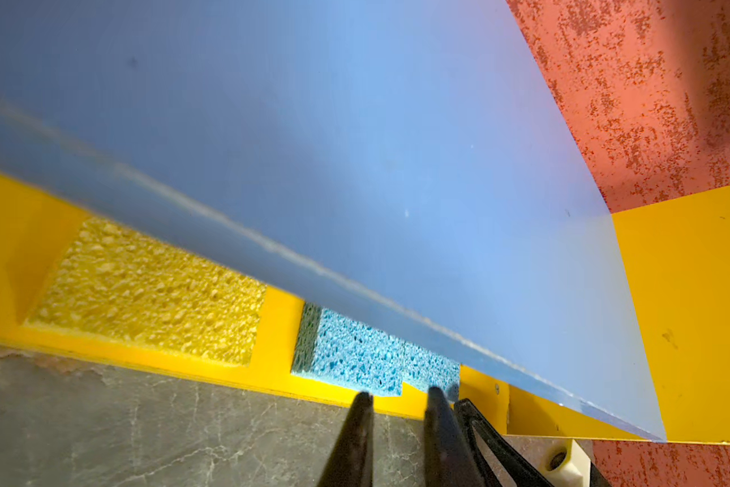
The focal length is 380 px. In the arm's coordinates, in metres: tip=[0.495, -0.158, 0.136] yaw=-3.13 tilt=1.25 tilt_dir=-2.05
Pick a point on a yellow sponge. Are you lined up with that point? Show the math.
Yellow sponge: pixel (130, 289)
Where the gripper would land if it went straight down: (155, 416)
Offset right in the picture ≈ -0.034 m
Offset up in the picture ≈ 0.035 m
Picture right, in the arm's axes = (cos(yaw), sin(yaw)) = (cos(-3.13), sin(-3.13)) = (-1.000, -0.012)
Picture up, in the arm's axes = (-sin(yaw), cos(yaw)) = (0.012, -1.000)
Move = offset right * picture right + offset up * picture up = -0.034 * (-1.000, -0.012) + 0.035 * (0.012, -1.000) = (0.034, -0.035) m
Target = tip + move = (0.495, -0.158) + (0.034, -0.035) = (0.529, -0.193) m
Distance to move = sqrt(0.034^2 + (-0.035)^2) = 0.049 m
Lined up (within 0.02 m)? 0.049 >= 0.02, so no
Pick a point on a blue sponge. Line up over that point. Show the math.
Blue sponge: pixel (349, 355)
Where the gripper would land if it went straight down: (155, 416)
Offset right in the picture ≈ 0.080 m
Offset up in the picture ≈ 0.028 m
Picture right, in the arm's axes = (cos(yaw), sin(yaw)) = (cos(-3.13), sin(-3.13)) = (-1.000, -0.012)
Picture up, in the arm's axes = (-sin(yaw), cos(yaw)) = (0.012, -1.000)
Move = offset right * picture right + offset up * picture up = 0.080 * (-1.000, -0.012) + 0.028 * (0.012, -1.000) = (-0.080, -0.029) m
Target = tip + move = (0.495, -0.158) + (-0.080, -0.029) = (0.415, -0.187) m
Distance to move = sqrt((-0.080)^2 + (-0.029)^2) = 0.085 m
Lined up before the move (within 0.02 m)? 0.085 >= 0.02, so no
